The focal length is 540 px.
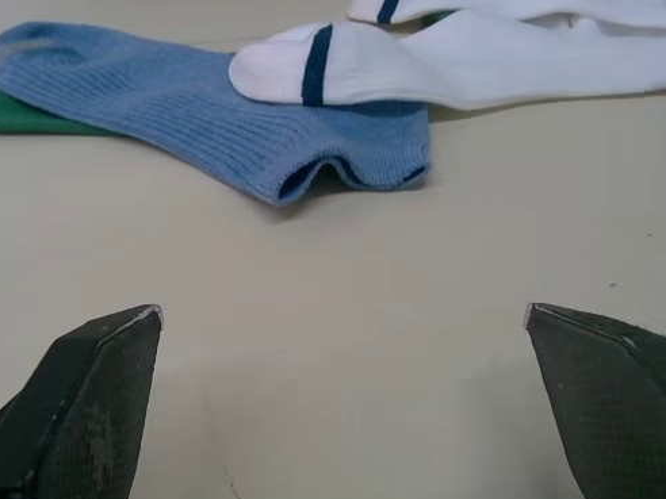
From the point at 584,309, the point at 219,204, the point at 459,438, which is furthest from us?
the point at 219,204

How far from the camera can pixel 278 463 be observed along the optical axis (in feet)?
0.348

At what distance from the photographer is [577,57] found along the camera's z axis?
9.79 inches

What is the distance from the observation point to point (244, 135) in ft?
0.630

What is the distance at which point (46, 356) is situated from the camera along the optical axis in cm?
6.9

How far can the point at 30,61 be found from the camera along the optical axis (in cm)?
21.5

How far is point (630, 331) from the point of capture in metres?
0.078

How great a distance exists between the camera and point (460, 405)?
0.378 ft

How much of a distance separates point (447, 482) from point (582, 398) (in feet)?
0.110

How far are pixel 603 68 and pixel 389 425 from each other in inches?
8.07

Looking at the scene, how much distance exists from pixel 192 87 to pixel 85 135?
1.85 inches

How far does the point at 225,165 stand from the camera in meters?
0.181

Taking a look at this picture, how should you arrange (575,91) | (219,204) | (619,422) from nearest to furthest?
(619,422) < (219,204) < (575,91)

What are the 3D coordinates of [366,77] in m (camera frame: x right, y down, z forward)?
(0.012, -0.065, 0.206)

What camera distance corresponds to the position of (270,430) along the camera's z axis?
0.112 metres

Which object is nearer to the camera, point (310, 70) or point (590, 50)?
point (310, 70)

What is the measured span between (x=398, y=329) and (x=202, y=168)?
0.308 feet

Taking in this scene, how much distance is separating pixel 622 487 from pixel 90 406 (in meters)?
0.072

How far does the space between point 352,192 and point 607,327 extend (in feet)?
0.353

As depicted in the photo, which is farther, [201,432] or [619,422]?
[201,432]

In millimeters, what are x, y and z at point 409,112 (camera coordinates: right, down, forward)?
(29, -53, 213)

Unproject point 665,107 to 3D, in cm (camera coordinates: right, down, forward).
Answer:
(13.6, -5.8, 22.9)

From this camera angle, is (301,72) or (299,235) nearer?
(299,235)
